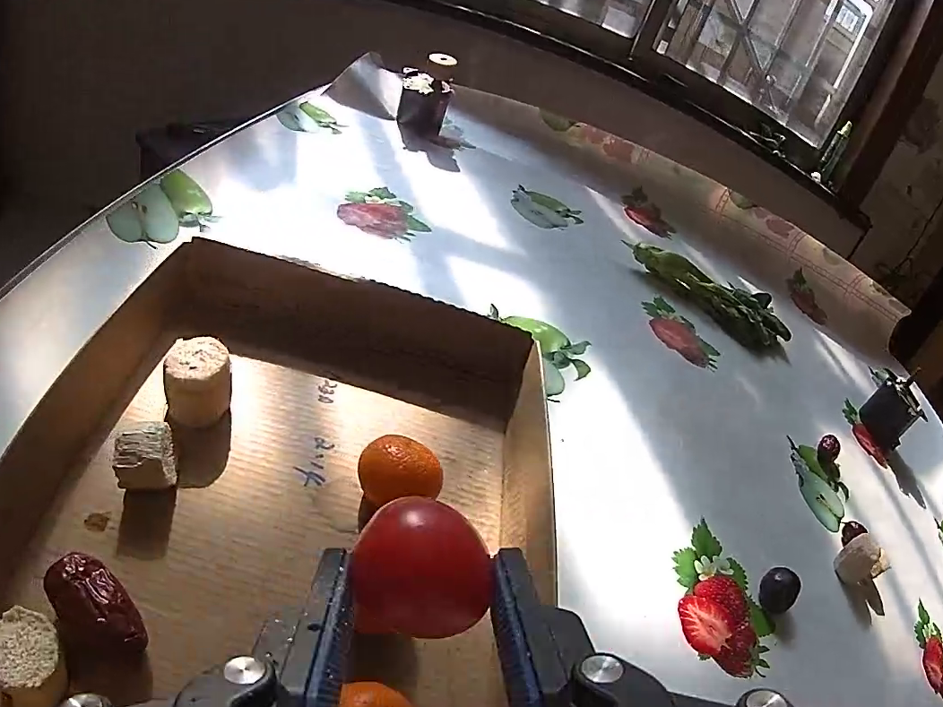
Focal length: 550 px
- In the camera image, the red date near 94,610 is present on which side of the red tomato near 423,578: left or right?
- Left
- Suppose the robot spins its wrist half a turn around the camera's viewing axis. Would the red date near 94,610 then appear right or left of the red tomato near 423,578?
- Right
